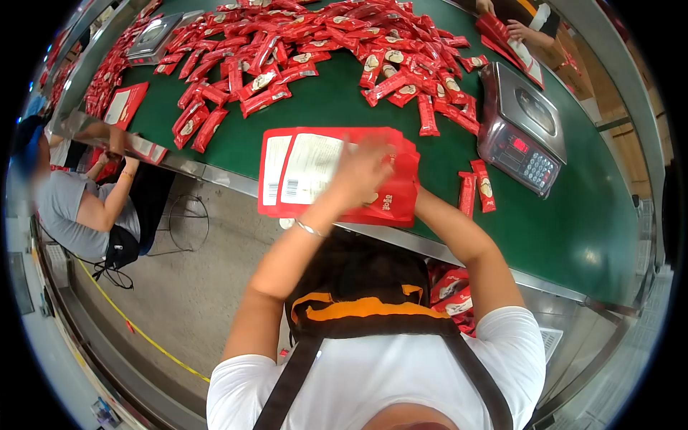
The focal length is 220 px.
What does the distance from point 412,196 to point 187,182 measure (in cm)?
129.4

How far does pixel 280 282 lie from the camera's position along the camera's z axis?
0.339 meters

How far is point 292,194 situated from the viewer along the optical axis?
447 millimetres

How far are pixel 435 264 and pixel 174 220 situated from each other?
145.2cm

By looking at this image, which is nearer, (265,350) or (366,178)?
(265,350)

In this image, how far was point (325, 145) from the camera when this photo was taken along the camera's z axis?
1.465 ft

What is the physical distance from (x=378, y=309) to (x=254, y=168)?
0.413 meters

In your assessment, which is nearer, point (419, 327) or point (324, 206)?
point (419, 327)

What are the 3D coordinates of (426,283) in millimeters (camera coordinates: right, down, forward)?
(234, 192, 569)

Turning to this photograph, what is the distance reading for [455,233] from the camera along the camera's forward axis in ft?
1.203

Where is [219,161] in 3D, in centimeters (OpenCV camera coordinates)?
(-31.7, -13.8, 49.0)

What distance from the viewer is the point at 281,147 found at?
47.3 cm

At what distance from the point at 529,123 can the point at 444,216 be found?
0.407m

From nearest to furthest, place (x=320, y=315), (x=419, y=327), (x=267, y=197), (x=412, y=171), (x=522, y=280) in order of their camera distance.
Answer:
(x=419, y=327), (x=320, y=315), (x=412, y=171), (x=267, y=197), (x=522, y=280)

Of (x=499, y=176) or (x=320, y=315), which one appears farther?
(x=499, y=176)

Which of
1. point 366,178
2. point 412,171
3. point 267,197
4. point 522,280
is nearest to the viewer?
point 366,178

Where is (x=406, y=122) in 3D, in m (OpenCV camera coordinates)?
(0.160, -0.233, 0.506)

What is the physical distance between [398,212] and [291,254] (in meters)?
0.217

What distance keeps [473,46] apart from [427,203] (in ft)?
2.222

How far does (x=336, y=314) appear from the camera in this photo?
0.289 metres

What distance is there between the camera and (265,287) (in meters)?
0.330

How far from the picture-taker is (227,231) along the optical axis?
1.111m

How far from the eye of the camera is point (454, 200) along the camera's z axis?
49.7 centimetres
